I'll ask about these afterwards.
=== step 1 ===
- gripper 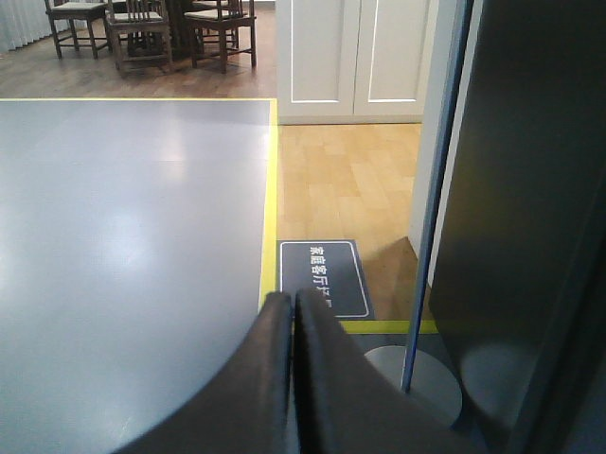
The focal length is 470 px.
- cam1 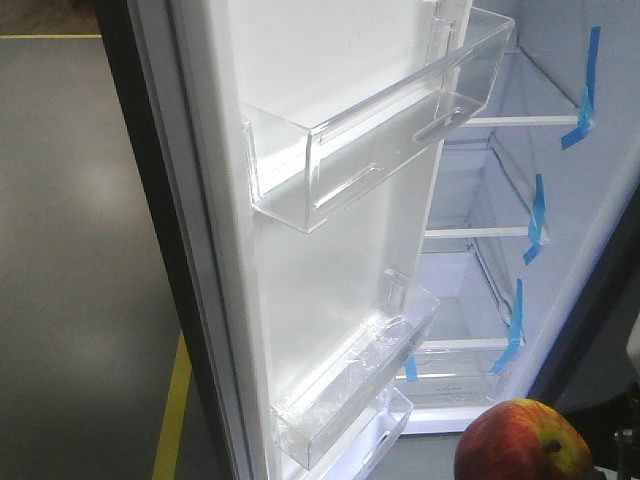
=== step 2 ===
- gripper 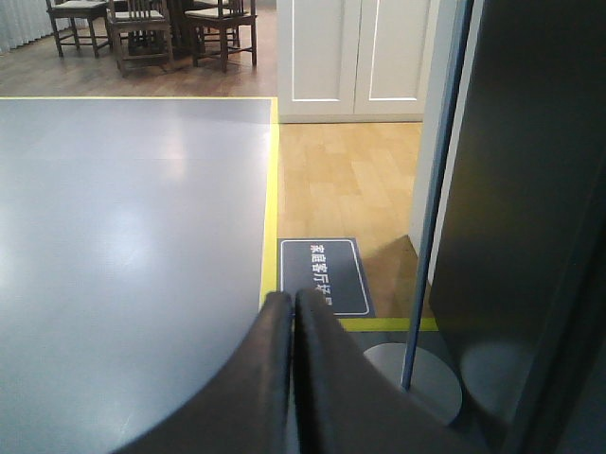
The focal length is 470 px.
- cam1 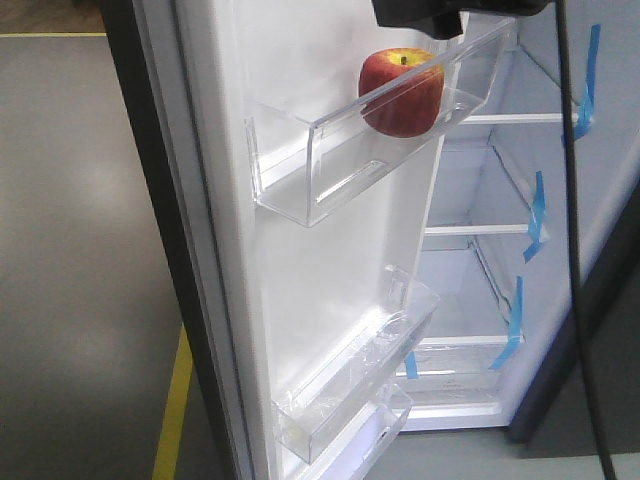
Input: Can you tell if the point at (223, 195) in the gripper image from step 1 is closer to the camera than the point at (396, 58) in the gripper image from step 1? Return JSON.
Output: {"answer": true}
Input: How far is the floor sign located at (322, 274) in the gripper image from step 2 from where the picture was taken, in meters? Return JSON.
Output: {"answer_m": 1.59}
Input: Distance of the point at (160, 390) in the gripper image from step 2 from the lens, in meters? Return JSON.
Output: {"answer_m": 1.20}
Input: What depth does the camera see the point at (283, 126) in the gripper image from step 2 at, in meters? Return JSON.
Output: {"answer_m": 2.90}
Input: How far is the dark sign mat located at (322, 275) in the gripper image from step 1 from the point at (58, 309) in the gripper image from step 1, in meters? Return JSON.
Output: {"answer_m": 0.84}
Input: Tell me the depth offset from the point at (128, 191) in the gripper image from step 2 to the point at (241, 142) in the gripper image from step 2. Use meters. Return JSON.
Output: {"answer_m": 0.49}
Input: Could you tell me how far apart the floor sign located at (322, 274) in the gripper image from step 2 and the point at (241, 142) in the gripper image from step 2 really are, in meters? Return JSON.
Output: {"answer_m": 1.25}
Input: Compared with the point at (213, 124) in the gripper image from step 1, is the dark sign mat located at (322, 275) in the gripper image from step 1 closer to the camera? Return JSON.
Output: {"answer": true}
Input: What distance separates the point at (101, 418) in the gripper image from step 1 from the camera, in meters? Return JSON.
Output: {"answer_m": 1.13}
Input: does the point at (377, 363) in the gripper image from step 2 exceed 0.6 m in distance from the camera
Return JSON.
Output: {"answer": true}
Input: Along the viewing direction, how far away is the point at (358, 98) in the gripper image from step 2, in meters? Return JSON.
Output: {"answer_m": 2.88}
